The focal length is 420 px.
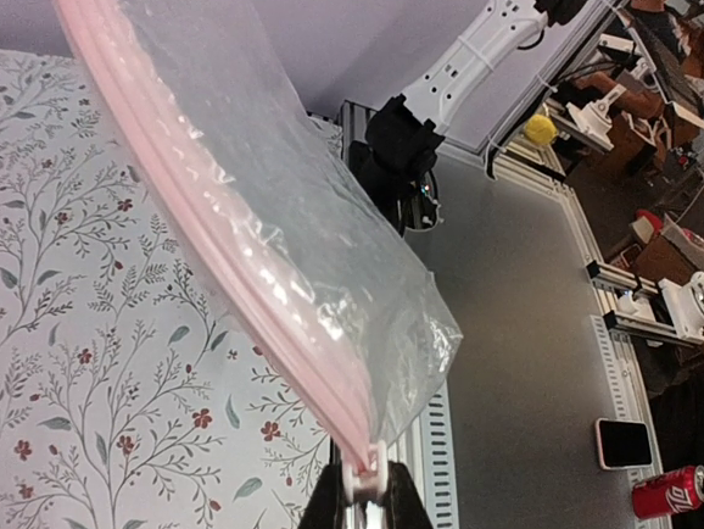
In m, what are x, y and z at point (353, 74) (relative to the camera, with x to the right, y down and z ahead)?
(0.002, -0.318, 0.649)

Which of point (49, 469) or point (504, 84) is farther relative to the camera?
point (504, 84)

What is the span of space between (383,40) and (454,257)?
36.3cm

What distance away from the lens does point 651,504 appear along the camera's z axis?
41.3 centimetres

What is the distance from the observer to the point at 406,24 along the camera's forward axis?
577 mm

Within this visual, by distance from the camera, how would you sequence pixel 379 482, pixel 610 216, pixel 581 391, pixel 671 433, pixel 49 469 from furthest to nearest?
pixel 610 216
pixel 671 433
pixel 581 391
pixel 49 469
pixel 379 482

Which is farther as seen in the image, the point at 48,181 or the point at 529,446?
the point at 529,446

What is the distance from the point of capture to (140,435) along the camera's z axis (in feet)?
0.998

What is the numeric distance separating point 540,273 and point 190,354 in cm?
54.2

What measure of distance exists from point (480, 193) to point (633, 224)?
94.8 centimetres

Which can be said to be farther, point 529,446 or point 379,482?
point 529,446

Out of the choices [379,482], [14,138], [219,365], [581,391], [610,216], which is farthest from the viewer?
[610,216]

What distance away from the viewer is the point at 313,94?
674 millimetres

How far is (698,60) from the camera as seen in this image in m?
2.700

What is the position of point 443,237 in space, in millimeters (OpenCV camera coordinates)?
(133, -40, 589)

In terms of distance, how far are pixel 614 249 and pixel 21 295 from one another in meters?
1.690

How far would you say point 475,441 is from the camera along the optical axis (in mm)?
423

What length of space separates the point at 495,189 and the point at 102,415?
0.690 metres

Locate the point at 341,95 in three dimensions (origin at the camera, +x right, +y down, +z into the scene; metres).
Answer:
(-0.019, -0.294, 0.684)

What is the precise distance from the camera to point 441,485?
37.9 cm

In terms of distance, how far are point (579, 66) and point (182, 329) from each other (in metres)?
0.702

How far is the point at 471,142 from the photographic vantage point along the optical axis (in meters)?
0.753

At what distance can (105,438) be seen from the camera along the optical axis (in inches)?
11.42
